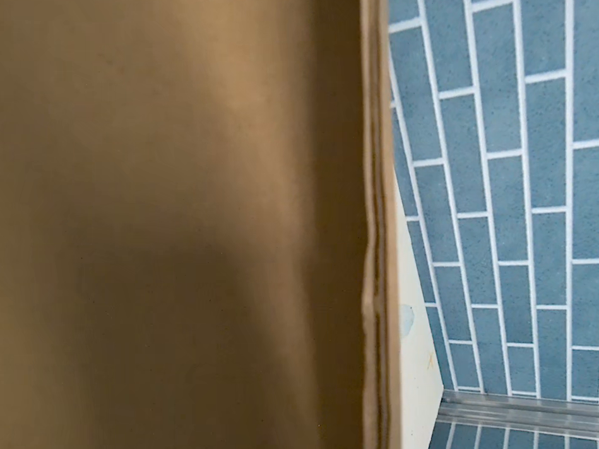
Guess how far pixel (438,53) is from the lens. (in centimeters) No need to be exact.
I'd estimate 42cm.
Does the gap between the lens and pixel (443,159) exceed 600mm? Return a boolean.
False
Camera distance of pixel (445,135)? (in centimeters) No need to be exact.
About 45cm.
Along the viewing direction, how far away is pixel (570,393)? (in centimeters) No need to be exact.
Somewhere near 51cm.
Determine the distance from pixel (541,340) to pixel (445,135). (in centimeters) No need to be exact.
Estimated: 28cm.
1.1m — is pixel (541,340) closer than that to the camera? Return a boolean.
True
